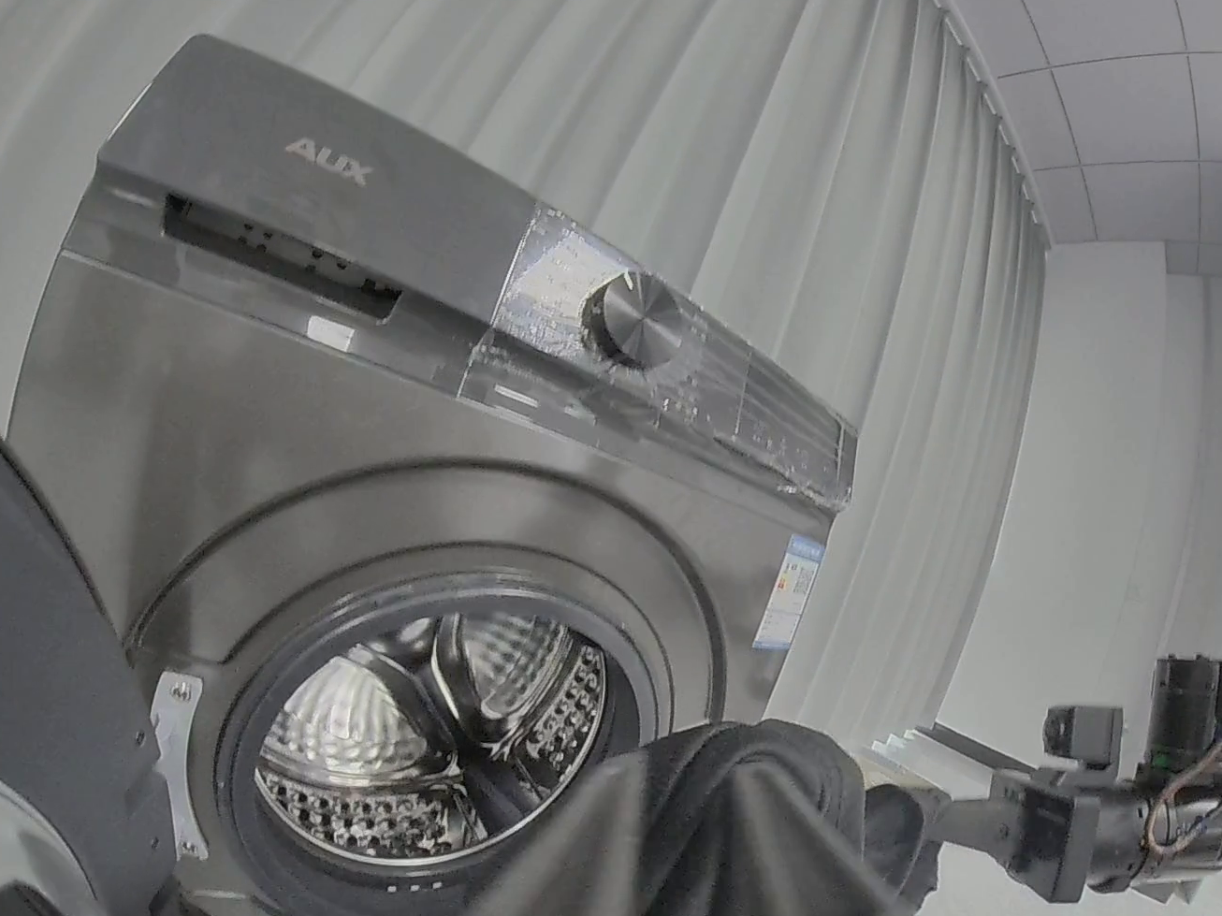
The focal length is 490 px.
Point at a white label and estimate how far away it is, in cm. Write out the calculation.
Position in the image: (797, 574)
Edge pixels: (770, 649), (809, 539)
Size in pixels = √((809 − 770)² + (649 − 539)²) = 117 px
Real size ≈ 11.7 cm
Depth = focal length × real size / size in pixels = 490 × 11.7 / 117 = 49.0 cm
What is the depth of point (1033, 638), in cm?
196.0
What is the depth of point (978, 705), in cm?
204.1
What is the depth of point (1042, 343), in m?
2.229
